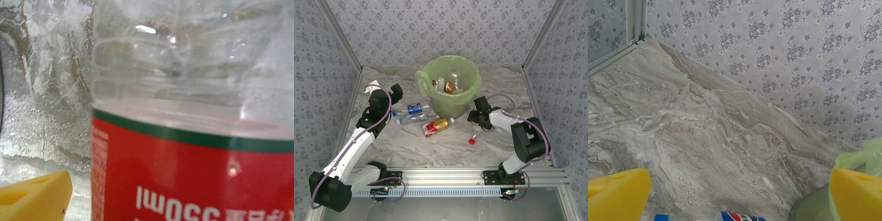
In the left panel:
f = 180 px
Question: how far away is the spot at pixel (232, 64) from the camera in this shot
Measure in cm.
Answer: Looks like 8.5 centimeters.

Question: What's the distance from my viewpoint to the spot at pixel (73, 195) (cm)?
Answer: Maybe 10.8 centimeters.

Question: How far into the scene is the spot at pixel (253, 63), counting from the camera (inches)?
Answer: Roughly 3.3 inches from the viewpoint.

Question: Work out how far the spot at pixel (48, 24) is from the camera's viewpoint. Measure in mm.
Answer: 98 millimeters.

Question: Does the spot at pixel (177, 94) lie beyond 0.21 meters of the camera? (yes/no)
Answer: No

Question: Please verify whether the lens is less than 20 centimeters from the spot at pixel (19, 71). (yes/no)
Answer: Yes

